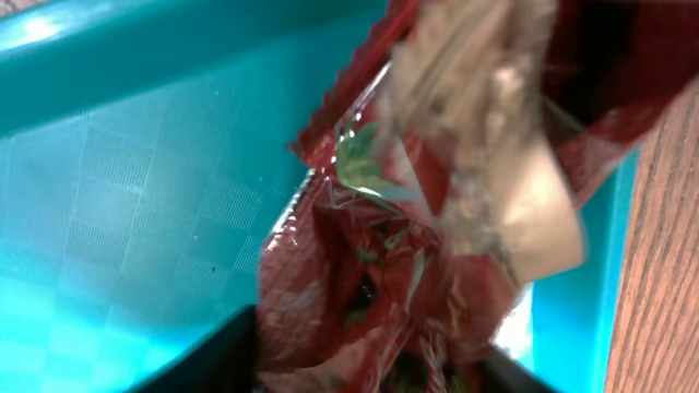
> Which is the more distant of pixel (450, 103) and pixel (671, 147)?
Pixel (671, 147)
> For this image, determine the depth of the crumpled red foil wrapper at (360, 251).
8 centimetres
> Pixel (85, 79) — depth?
6 centimetres
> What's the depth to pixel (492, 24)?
6 centimetres
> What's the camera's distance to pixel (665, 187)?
9 centimetres
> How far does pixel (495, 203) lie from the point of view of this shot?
7 centimetres
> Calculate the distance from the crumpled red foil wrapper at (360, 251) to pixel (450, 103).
4 centimetres
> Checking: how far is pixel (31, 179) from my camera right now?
7 centimetres
